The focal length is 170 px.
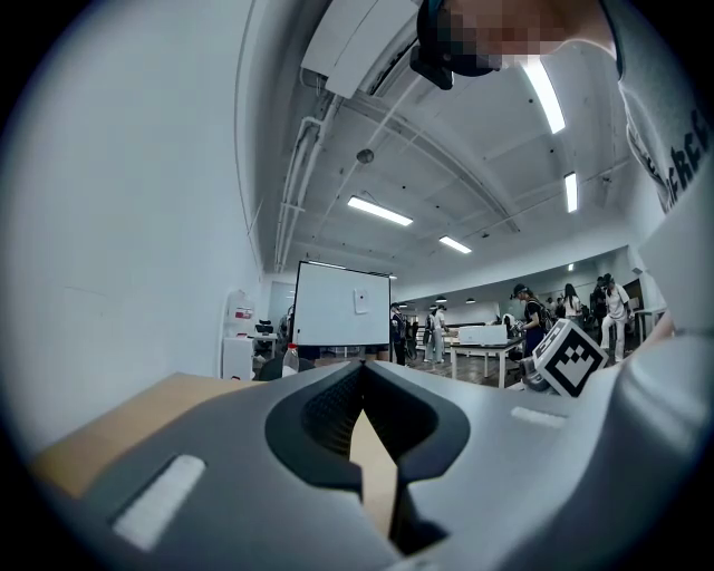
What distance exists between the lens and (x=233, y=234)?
134.3cm

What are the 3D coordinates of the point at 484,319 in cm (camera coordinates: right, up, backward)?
(433.5, -122.6, -491.2)

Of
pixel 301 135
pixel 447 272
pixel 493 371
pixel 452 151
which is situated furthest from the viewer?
pixel 447 272

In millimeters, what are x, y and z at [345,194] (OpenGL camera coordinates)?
(-253, 1768, -3093)

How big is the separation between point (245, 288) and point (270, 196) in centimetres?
170.9

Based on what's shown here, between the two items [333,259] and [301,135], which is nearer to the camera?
[301,135]

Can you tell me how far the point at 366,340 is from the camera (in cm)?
184.2

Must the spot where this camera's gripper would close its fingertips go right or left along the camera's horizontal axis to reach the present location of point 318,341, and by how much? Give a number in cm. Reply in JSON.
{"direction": "left", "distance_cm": 40.7}

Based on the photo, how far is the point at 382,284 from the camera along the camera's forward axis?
82.04 inches

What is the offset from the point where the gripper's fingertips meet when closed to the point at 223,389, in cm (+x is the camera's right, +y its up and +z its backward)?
(-56.3, -38.6, -40.7)

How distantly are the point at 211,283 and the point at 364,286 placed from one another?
4.923ft

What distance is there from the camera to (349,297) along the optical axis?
1.87 metres

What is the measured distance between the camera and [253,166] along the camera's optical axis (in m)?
1.32

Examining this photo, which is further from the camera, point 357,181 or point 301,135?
point 357,181

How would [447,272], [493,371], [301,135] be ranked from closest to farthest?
[301,135] < [493,371] < [447,272]

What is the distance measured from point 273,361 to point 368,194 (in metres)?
3.17

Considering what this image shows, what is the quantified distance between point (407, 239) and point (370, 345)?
11.885 feet

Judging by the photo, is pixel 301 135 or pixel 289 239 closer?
pixel 301 135

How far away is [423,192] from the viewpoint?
2.92 metres

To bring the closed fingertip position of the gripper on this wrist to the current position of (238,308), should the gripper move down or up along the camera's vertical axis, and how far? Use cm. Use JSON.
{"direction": "down", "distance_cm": 19.3}

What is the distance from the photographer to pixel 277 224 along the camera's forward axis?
3.58m

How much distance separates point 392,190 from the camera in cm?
293.9

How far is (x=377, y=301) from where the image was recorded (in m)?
2.01

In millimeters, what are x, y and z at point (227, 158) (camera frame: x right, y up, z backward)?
(-818, 783, -745)

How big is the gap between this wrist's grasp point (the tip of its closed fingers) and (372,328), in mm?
1857

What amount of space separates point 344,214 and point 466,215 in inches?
113.78

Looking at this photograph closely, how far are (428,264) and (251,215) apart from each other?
5.14 m
